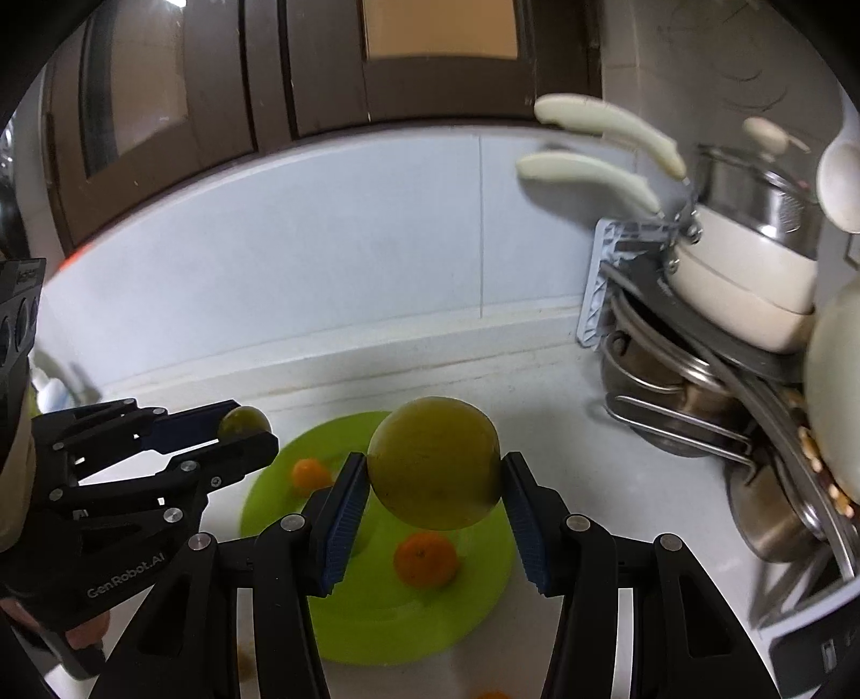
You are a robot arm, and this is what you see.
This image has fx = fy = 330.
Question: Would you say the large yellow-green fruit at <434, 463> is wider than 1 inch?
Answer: Yep.

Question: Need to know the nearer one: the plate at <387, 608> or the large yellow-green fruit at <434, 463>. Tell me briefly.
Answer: It's the large yellow-green fruit.

